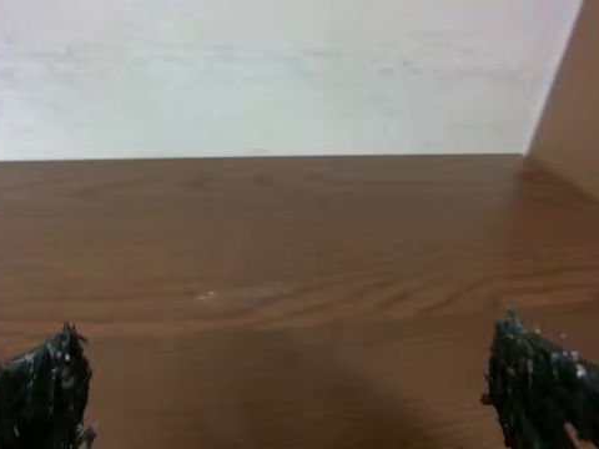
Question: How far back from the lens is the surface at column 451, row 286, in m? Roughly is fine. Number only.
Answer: 0.38

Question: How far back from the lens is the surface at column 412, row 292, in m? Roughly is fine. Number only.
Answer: 0.37

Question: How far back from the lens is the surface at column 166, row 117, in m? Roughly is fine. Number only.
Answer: 0.56

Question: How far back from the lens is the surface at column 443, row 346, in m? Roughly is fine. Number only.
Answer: 0.32

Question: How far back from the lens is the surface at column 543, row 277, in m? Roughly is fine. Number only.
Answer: 0.40

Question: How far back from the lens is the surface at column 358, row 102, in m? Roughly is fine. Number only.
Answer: 0.60

